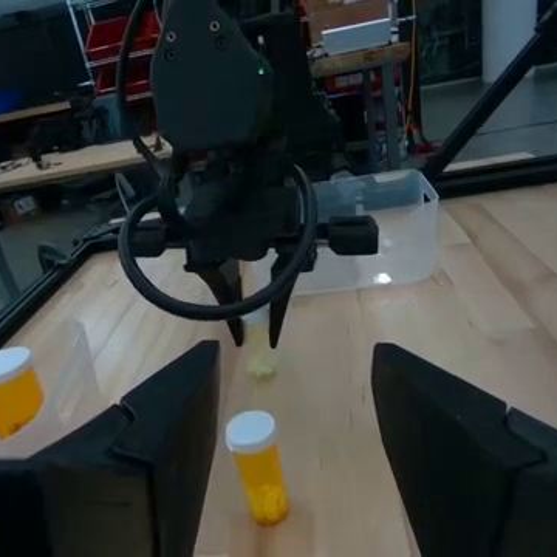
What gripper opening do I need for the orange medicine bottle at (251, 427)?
2.1 centimetres
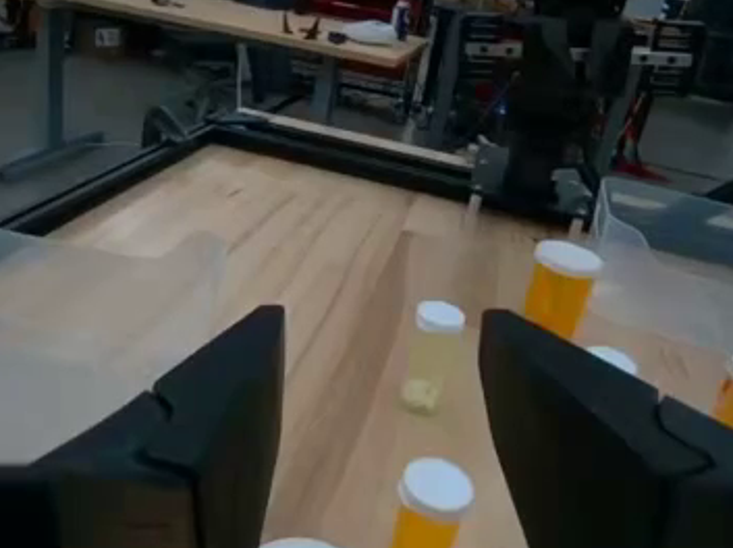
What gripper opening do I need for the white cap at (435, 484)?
2.6 centimetres
